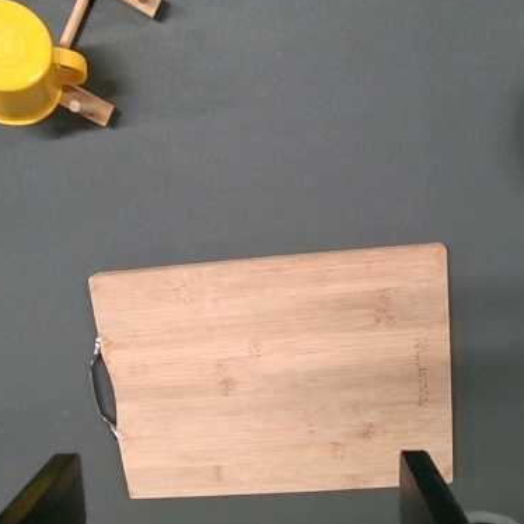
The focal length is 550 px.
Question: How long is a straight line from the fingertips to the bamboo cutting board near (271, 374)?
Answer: Roughly 14.1 in

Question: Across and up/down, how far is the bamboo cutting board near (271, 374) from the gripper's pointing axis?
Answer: Right by 0.1 in; down by 2.3 in

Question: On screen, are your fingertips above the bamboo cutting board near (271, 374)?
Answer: No

